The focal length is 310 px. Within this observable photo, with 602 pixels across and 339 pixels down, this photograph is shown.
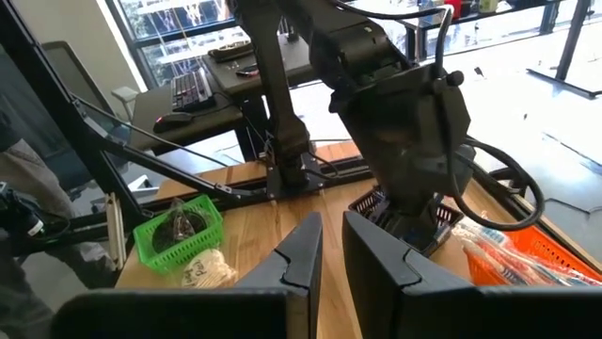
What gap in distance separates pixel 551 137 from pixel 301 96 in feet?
7.963

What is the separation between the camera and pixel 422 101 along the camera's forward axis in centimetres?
25.5

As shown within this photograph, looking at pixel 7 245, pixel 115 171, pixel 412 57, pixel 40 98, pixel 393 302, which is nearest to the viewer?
pixel 393 302

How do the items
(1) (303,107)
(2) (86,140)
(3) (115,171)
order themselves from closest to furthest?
(2) (86,140)
(3) (115,171)
(1) (303,107)

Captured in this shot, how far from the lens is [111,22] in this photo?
9.517 feet

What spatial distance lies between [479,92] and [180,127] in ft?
9.708

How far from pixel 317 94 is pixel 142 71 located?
1973 millimetres

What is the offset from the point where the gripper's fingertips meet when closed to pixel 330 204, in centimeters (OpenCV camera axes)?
(3.9, 5.6, 53.6)

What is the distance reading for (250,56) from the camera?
47.47 inches

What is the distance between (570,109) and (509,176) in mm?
2582

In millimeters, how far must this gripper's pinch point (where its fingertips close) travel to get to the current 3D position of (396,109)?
192

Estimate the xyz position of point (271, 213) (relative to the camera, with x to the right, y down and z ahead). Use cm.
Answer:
(-7.7, 9.4, 65.4)

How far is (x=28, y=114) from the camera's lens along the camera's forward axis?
180.4 cm

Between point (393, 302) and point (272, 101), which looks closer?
point (393, 302)

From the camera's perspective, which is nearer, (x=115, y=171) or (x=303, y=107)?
(x=115, y=171)

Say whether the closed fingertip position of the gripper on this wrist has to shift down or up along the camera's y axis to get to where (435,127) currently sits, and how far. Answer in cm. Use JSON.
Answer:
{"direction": "up", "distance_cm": 5.5}

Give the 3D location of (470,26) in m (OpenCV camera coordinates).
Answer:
(1.867, -1.627, 3.453)

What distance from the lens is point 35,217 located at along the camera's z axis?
68.7 cm

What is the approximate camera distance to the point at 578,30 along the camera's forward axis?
8.412 ft

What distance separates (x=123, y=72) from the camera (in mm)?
3047

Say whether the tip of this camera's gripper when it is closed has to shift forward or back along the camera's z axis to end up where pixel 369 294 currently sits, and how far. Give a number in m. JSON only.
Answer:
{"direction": "back", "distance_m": 0.033}

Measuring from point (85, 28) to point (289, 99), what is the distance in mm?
3198

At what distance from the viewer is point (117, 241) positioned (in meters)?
0.609

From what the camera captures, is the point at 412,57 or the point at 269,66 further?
the point at 412,57

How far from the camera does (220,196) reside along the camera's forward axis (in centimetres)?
66.6

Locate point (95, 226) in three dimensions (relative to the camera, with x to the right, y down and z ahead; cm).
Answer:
(-49.2, 13.2, 70.1)

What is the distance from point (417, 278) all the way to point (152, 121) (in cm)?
111.6
